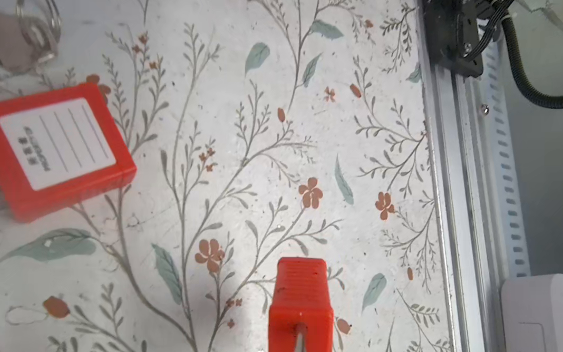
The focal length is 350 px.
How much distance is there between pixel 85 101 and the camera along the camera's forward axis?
0.150 meters

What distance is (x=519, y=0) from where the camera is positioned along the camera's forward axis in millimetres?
452

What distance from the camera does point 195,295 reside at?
16.7cm

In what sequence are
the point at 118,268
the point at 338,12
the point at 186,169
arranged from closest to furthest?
the point at 118,268
the point at 186,169
the point at 338,12

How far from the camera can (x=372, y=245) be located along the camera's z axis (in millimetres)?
233

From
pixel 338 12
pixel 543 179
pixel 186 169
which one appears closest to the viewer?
pixel 186 169

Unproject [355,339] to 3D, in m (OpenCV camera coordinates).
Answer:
(0.045, 0.095, 0.206)

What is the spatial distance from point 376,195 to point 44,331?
0.199m

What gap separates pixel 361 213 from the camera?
0.236 m

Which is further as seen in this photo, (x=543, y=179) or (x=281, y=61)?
(x=543, y=179)

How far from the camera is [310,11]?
26.0 centimetres

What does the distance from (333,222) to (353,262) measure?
0.089ft

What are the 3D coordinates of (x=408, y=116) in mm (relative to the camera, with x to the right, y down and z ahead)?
(102, -43, 288)

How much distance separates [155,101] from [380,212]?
15.5 centimetres

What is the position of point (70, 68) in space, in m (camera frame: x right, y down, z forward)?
(-0.094, -0.044, 0.170)

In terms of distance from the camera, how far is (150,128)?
0.180 meters

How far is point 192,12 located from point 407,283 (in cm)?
20.9

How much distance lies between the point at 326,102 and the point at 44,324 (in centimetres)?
19.2

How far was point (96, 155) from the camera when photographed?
5.73 inches

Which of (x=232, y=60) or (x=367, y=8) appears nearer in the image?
(x=232, y=60)

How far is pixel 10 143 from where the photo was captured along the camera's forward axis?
0.435 ft

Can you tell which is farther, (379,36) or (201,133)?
(379,36)
